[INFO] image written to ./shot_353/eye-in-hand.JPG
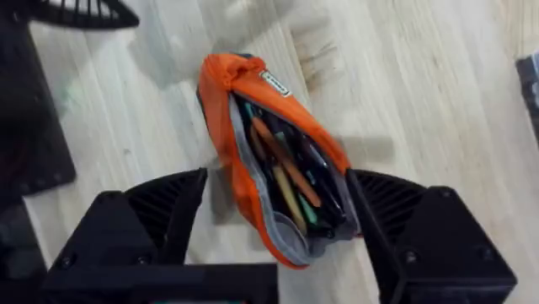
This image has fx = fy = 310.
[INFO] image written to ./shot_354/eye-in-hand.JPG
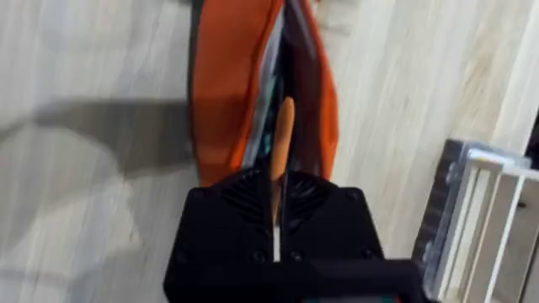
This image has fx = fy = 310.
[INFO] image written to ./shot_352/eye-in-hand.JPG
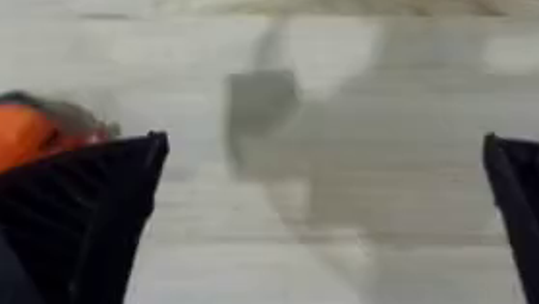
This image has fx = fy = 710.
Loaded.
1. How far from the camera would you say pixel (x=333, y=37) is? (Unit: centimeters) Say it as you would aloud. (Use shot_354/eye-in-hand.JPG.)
Thirty-two centimetres.
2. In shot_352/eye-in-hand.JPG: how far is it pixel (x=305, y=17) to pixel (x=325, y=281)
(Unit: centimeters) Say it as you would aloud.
Sixteen centimetres.
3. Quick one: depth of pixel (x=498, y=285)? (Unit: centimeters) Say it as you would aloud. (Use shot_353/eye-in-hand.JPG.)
Ten centimetres.
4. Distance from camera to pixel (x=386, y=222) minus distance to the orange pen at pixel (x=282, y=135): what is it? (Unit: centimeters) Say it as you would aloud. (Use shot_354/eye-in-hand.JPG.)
Nineteen centimetres.
